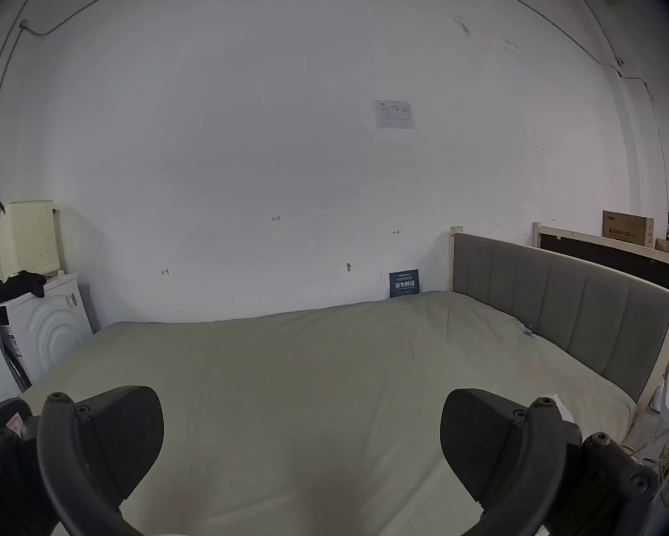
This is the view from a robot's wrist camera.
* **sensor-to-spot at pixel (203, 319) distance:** 1.203 m.
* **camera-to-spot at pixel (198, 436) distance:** 0.445 m.
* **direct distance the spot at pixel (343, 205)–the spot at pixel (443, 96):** 0.927 m.
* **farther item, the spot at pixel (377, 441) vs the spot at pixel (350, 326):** The spot at pixel (350, 326).
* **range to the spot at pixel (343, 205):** 1.216 m.
